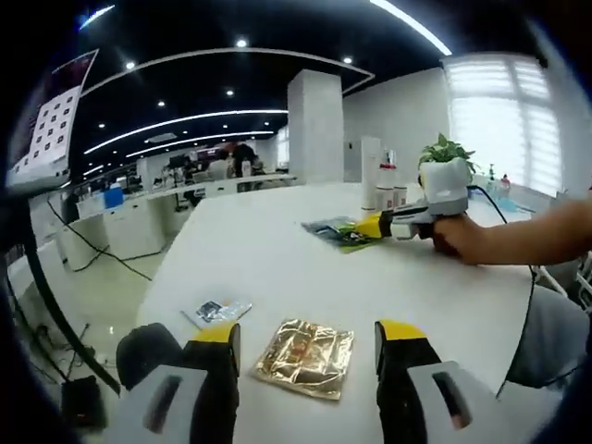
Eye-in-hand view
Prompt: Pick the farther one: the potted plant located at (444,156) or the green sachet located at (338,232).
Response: The potted plant is further.

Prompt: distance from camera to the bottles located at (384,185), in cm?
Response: The bottles located at (384,185) sits about 34.0 cm away.

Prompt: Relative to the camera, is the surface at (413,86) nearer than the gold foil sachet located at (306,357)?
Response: no

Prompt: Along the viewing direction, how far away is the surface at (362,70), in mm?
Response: Its depth is about 2140 mm.

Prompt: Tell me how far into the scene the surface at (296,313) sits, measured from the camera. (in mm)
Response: It's roughly 162 mm from the lens.

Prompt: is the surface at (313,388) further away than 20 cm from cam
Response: no

